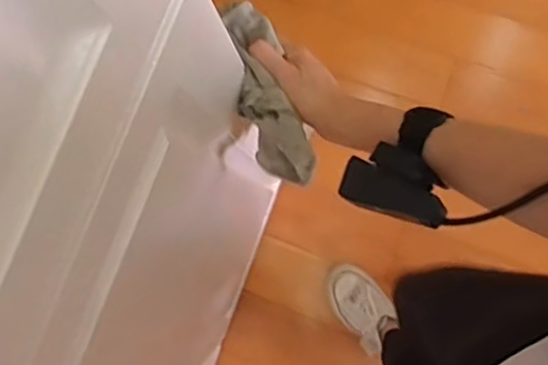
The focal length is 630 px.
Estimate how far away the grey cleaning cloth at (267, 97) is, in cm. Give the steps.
Edge pixels: (235, 1), (292, 183)
True span ≈ 16.1 cm
Span in pixels = √((292 − 235)² + (183 − 1)²) = 191 px
Depth = focal length × true span ÷ span in pixels = 630 × 16.1 ÷ 191 = 53.1 cm
